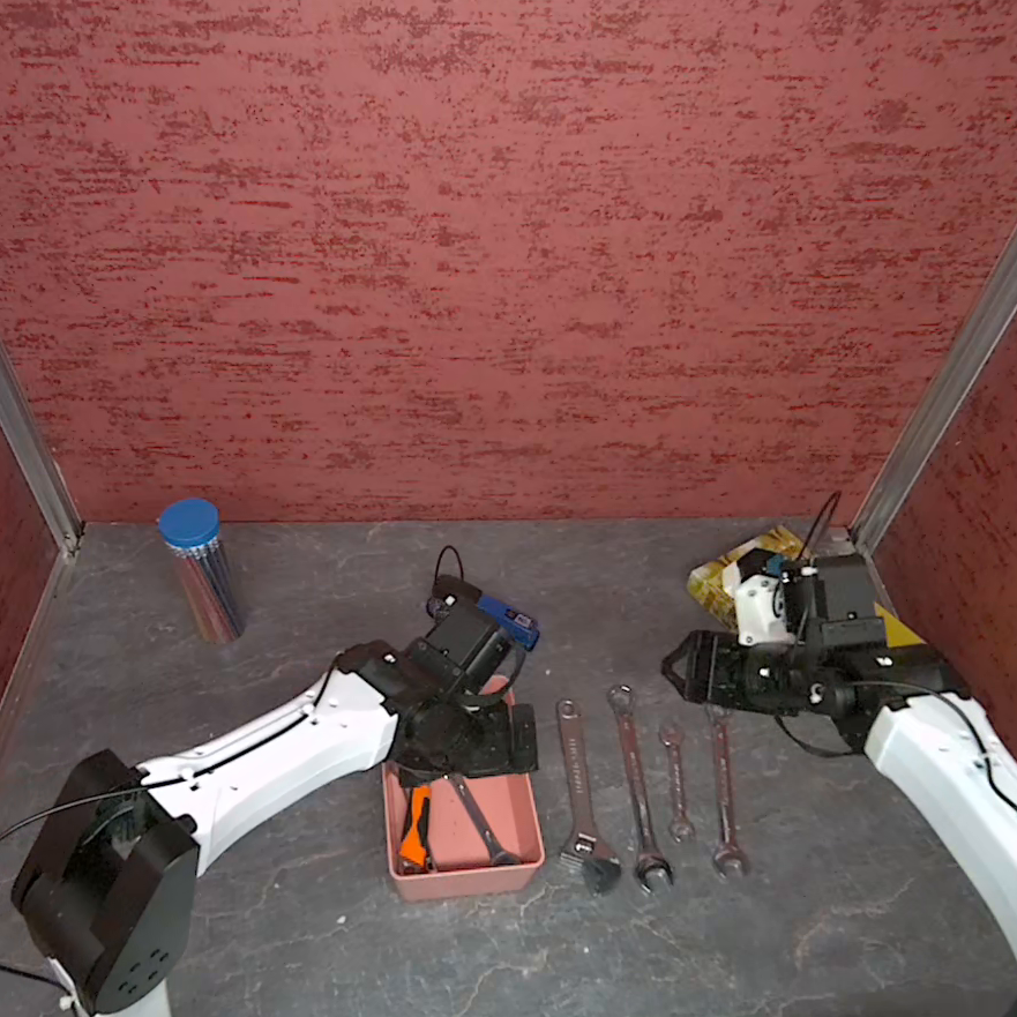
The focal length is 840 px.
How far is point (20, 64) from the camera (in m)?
0.798
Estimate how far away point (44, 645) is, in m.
1.145
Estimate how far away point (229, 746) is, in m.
0.528
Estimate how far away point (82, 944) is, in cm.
47.1
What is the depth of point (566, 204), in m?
0.896
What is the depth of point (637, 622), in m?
1.139
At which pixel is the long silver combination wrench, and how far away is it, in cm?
(602, 868), 91.3 cm
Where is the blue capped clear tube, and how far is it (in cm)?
(189, 528), 95.4 cm
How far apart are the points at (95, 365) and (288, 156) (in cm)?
37.8
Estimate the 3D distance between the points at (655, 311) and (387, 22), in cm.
42.5
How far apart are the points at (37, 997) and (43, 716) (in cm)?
34.6
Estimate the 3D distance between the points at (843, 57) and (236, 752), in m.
0.839
